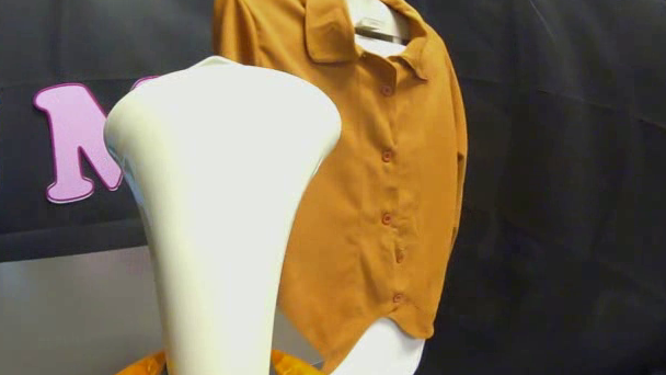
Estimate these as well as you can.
How far away does the spot at pixel x=202, y=270 sit from the point where this was shot?
A: 100 millimeters B: 29 millimeters C: 54 millimeters
A
The spot at pixel x=2, y=237 vs the spot at pixel x=475, y=373, which is nearer the lens?
A: the spot at pixel x=475, y=373 B: the spot at pixel x=2, y=237
B
distance from the spot at pixel x=475, y=373 to the spot at pixel x=2, y=237?
A: 2799 millimeters B: 1400 millimeters
B
How far from the camera would you say the spot at pixel x=55, y=52 is?
A: 203 millimeters B: 530 millimeters C: 328 millimeters
B
